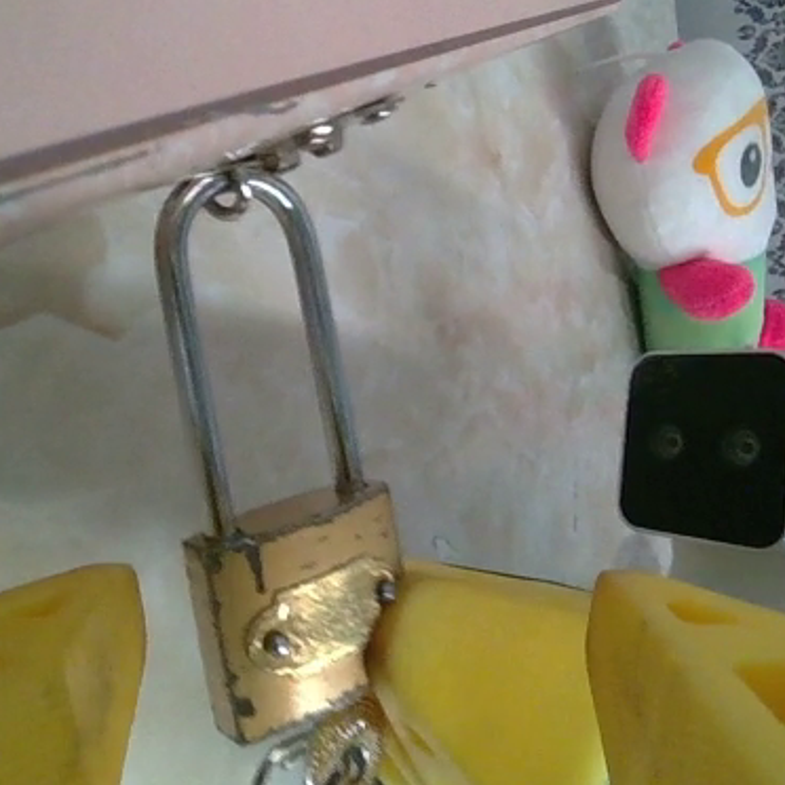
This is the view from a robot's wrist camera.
Exercise: find the lateral displacement from the fingertips to the brass padlock. Measure in cm. Roughly is fine.
left by 1 cm
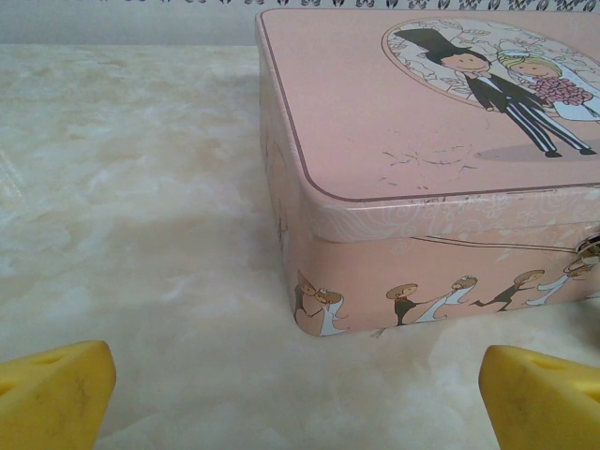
Exercise: find the lateral displacement from the fingertips to the pink tin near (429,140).
[A] right by 5 cm
[B] left by 5 cm
[A] right by 5 cm
